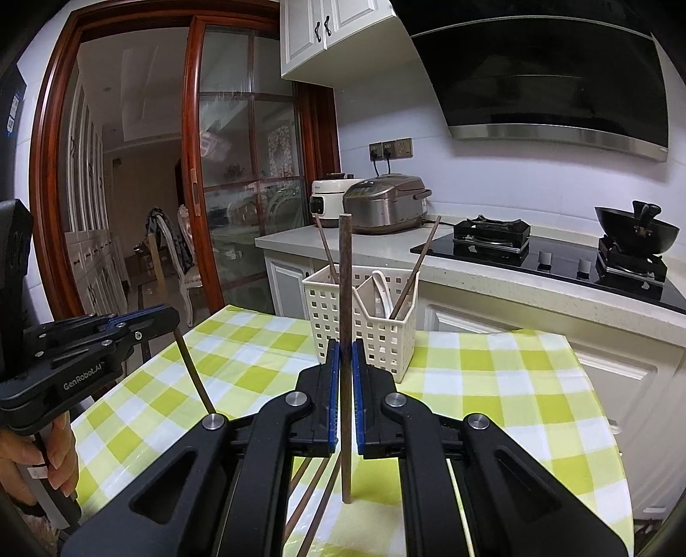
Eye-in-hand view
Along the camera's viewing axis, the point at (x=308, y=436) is 7cm out.
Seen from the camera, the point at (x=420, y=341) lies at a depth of 46cm.
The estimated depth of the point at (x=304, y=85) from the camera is 124cm.
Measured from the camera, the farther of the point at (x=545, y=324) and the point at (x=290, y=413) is the point at (x=545, y=324).
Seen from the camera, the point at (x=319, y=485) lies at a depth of 21cm.
